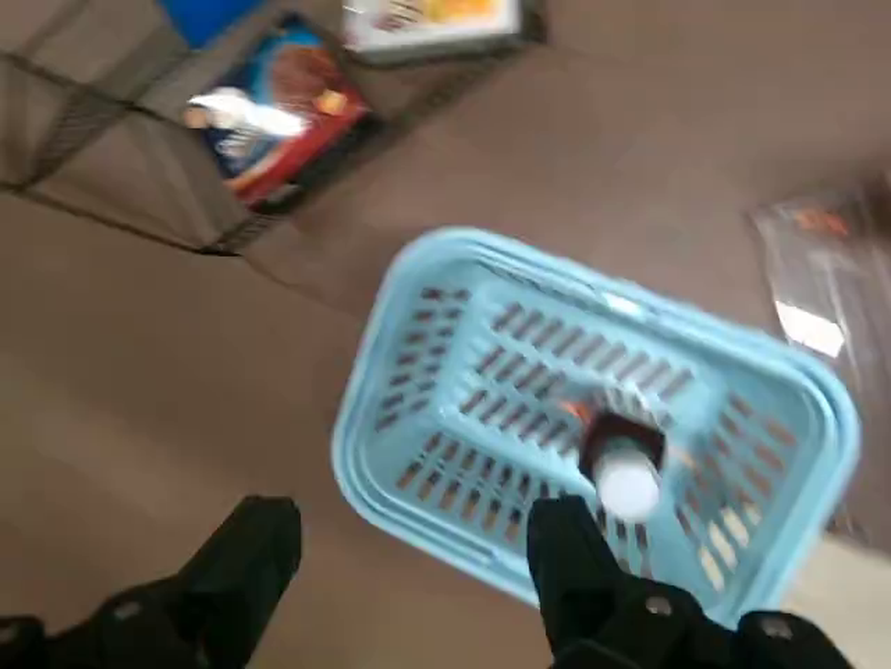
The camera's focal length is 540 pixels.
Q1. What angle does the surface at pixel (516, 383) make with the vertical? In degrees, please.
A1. 89

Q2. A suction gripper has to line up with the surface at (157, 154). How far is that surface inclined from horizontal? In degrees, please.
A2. 0

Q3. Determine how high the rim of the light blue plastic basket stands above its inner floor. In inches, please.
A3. 7.0

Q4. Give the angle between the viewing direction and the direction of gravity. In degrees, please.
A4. 15

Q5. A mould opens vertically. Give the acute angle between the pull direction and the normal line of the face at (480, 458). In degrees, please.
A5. 86

